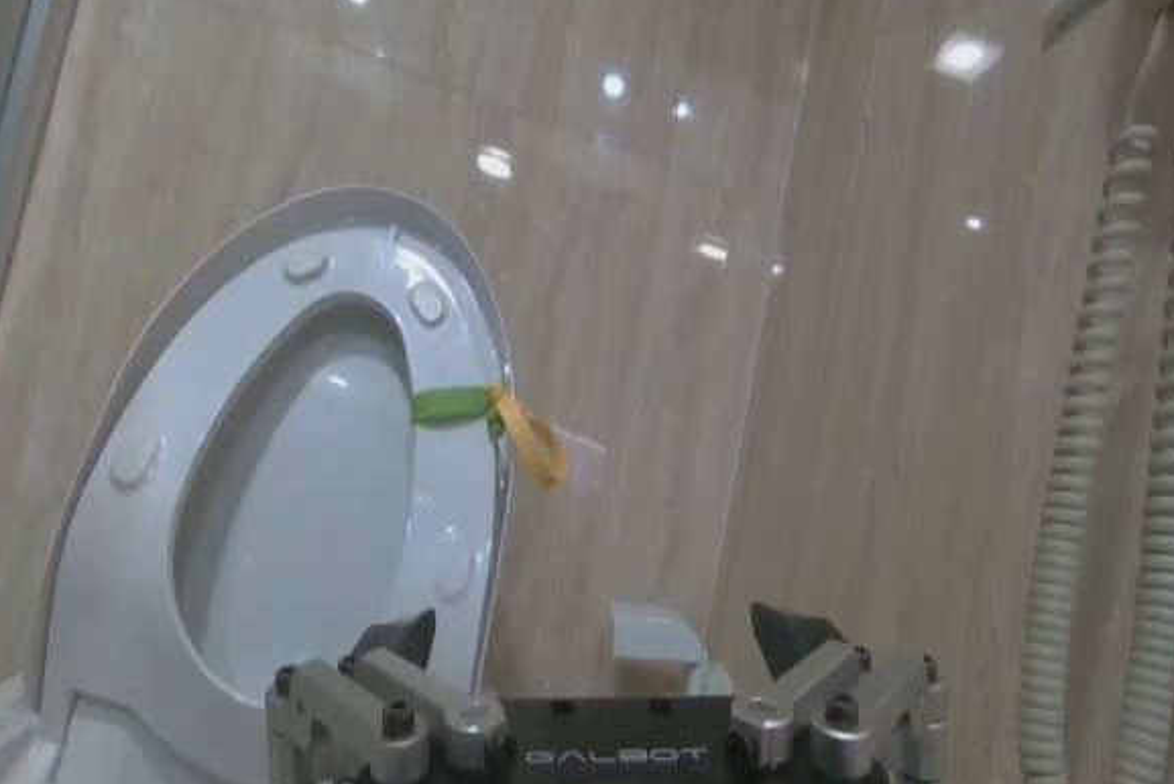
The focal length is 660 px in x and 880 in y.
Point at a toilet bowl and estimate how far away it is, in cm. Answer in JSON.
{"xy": [265, 508], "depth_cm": 65.3}
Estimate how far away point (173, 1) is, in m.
0.951
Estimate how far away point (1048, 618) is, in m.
0.316
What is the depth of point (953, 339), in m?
0.511
